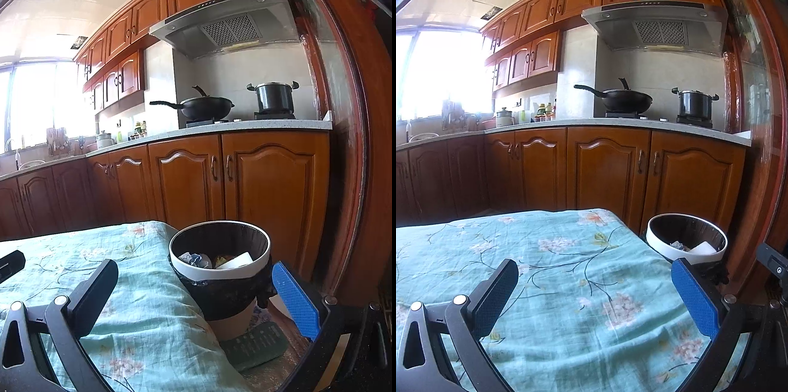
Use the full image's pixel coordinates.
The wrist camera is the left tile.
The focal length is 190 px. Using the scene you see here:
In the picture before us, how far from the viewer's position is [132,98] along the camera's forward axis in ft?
4.941

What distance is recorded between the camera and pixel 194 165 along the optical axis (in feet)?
2.952

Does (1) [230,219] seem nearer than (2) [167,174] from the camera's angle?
Yes

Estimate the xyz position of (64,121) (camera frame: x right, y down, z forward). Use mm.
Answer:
(-1687, -985, 1819)

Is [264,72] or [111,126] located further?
[111,126]

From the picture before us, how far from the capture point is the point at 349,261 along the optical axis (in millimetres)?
329

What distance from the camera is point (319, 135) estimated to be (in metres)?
0.557

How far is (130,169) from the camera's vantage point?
1190 mm

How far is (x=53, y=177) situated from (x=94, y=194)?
1.497 ft

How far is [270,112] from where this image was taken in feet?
2.738

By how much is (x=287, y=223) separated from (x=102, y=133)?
75.11 inches

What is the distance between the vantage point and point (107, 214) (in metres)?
1.544

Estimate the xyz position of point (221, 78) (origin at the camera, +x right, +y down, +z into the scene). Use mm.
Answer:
(198, -927, 1244)

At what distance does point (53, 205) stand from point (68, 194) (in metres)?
0.179

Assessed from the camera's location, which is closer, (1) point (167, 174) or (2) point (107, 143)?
(1) point (167, 174)

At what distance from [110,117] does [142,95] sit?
0.846 meters

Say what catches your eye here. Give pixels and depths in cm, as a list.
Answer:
- green mat (256,344): 32.0 cm
- bin (220,273): 27.0 cm

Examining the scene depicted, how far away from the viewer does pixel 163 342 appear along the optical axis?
0.164 metres
